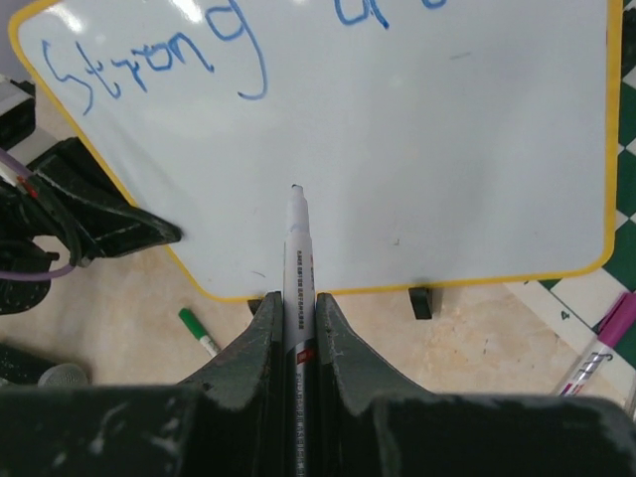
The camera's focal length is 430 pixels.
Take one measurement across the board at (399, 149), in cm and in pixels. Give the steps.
True size ≈ 35.8 cm
Opposite edges: (91, 149), (613, 149)
Apparent size = 613 - 91 = 522 px
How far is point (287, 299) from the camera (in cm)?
12.4
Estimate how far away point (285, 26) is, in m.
0.24
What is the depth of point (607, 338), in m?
0.29
